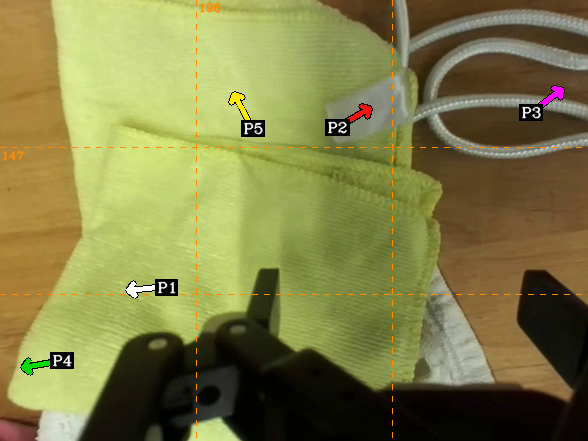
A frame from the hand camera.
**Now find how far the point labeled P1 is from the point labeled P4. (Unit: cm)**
4.7

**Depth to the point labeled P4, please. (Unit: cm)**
18.2

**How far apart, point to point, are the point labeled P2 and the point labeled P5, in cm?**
5.9

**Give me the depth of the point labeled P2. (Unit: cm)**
18.3

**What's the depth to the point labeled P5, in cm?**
19.7

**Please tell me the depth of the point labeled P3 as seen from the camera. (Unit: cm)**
19.5

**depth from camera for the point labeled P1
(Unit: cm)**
19.5

